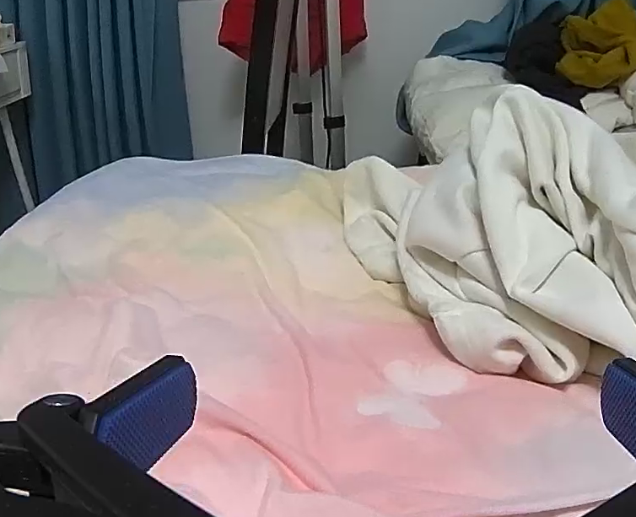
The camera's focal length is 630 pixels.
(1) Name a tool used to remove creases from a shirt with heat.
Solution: A clothes iron
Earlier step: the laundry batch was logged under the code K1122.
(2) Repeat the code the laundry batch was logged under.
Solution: The laundry batch was logged under the code K1122.
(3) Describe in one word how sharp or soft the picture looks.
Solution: Soft
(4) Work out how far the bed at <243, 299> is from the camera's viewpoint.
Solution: It's 58 cm away.
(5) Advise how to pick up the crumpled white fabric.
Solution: Pinch a raised fold and lift slowly, so that the cover underneath isn't dragged along with it.
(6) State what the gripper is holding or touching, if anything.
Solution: The gripper isn't holding anything; its jaws are open and empty.
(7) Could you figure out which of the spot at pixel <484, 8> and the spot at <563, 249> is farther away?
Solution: The spot at pixel <484, 8>.
